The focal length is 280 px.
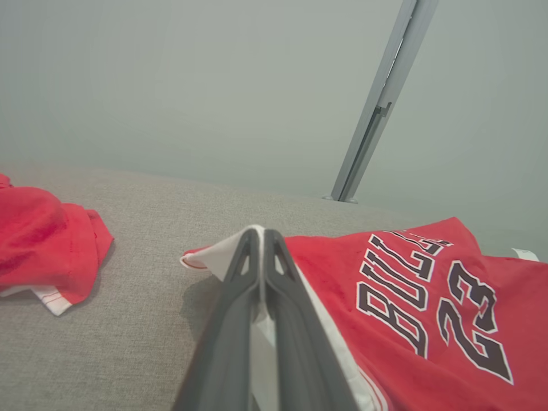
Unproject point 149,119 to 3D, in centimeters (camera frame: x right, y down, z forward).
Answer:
(-26.6, -18.6, 59.7)

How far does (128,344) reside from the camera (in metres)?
0.173

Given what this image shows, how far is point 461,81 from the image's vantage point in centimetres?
65.0

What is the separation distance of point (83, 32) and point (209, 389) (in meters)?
0.661

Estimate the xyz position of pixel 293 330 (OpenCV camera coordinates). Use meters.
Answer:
(0.005, 0.030, 0.066)

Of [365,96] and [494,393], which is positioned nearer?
[494,393]

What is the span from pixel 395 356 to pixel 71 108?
2.277 feet

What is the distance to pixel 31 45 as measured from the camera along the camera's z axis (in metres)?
0.493

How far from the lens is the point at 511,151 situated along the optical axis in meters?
0.748

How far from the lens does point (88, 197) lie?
306mm

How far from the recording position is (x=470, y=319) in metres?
0.248

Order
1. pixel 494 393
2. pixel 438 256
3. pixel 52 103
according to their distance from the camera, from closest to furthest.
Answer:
pixel 494 393 < pixel 438 256 < pixel 52 103

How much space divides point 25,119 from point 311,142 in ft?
2.025

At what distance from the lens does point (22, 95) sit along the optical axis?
0.532 metres

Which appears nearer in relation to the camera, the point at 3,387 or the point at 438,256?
the point at 3,387

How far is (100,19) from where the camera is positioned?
492mm

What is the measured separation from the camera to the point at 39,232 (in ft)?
0.653

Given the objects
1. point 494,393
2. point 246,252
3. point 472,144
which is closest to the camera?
point 246,252

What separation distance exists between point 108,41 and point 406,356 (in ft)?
2.162

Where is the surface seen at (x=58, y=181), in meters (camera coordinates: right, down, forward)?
(-0.262, -0.030, 0.329)

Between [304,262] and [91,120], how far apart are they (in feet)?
1.925

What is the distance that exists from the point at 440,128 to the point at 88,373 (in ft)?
2.666

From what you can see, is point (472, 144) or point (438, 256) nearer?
point (438, 256)
